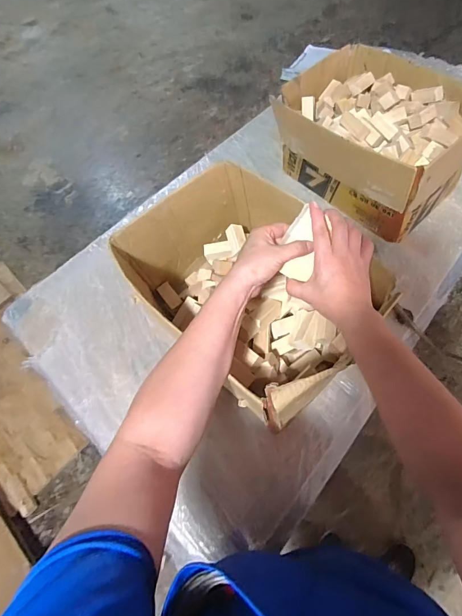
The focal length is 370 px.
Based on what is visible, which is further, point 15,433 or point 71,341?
point 15,433

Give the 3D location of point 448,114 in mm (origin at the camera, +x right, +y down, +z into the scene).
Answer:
(433, -385, 644)

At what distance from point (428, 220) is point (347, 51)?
1.433 ft

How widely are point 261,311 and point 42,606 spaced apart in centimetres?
41.1

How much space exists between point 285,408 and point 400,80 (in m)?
0.760

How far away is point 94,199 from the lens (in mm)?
2123

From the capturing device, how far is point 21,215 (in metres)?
2.120

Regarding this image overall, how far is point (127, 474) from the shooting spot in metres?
0.345

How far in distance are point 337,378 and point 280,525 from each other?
0.764 feet

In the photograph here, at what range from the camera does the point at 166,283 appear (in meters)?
0.744

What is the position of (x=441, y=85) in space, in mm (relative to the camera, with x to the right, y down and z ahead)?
(441, -464, 668)

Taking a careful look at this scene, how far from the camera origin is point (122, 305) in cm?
78.8

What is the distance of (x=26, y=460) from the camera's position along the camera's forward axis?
1431mm

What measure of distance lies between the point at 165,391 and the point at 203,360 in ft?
0.159

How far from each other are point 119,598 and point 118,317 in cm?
57.0

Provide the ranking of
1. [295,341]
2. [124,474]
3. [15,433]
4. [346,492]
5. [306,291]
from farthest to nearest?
[15,433], [346,492], [295,341], [306,291], [124,474]

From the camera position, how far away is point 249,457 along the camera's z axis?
0.613 m

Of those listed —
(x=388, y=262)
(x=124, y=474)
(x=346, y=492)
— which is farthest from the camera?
(x=346, y=492)

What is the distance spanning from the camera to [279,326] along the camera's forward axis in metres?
0.639

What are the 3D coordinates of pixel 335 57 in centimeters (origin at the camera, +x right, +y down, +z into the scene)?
(24.3, -58.2, 76.0)

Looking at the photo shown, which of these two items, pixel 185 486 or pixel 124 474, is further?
pixel 185 486

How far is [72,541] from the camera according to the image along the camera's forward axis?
28.6 centimetres

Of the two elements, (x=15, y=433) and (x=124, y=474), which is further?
(x=15, y=433)
